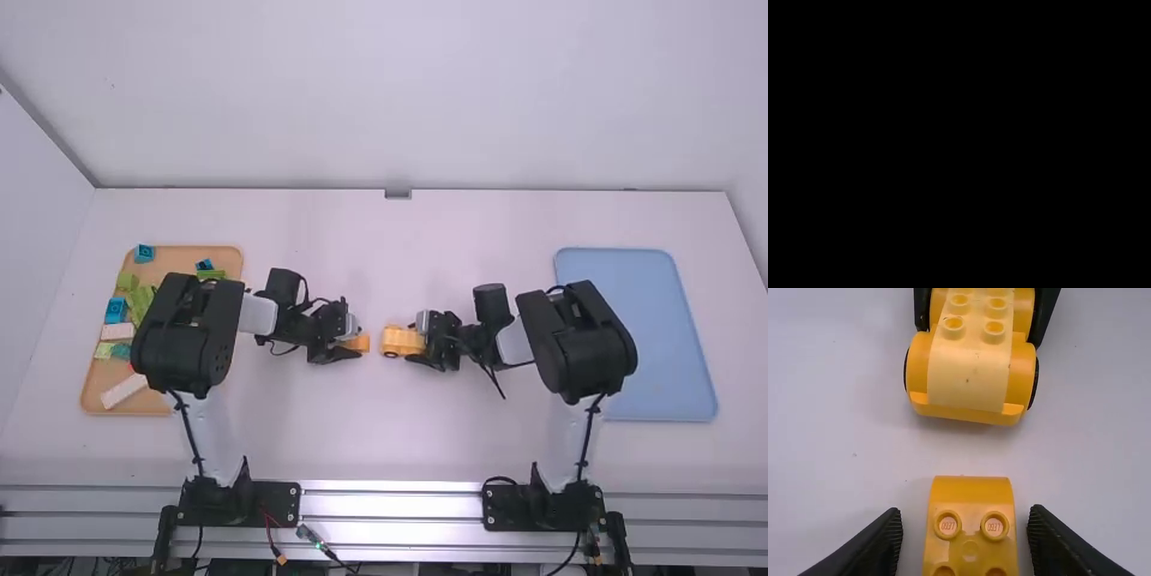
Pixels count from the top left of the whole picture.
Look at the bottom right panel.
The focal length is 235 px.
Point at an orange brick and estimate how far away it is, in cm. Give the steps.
Pixel: (971, 498)
Endpoints: (926, 526), (1015, 526)
Apparent span = 1015 - 926 = 89 px
True span ≈ 3.1 cm
Depth = focal length * true span / apparent span = 235 * 3.1 / 89 = 8.2 cm
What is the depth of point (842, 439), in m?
0.12
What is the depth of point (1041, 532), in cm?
7.9
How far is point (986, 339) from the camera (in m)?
0.10
